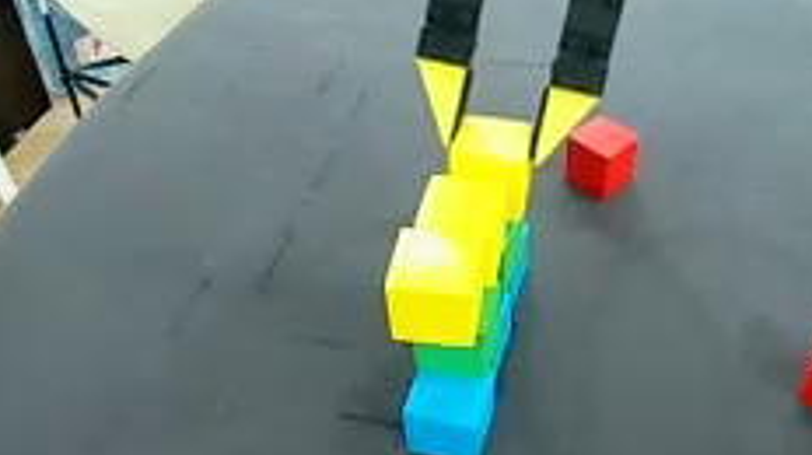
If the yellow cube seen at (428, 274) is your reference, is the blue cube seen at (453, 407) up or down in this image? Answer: down
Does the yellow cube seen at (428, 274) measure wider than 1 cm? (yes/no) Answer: Yes
